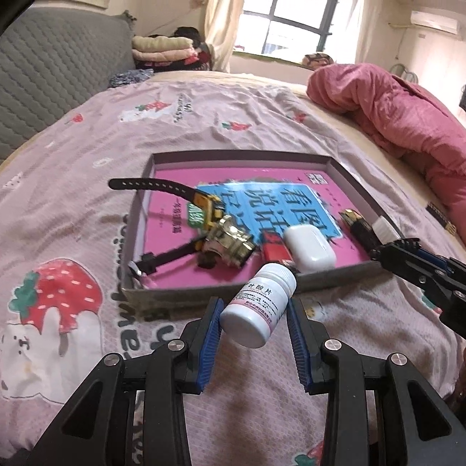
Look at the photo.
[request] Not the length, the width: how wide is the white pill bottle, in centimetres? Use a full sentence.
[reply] The span of the white pill bottle from edge to edge is 2.5 cm.
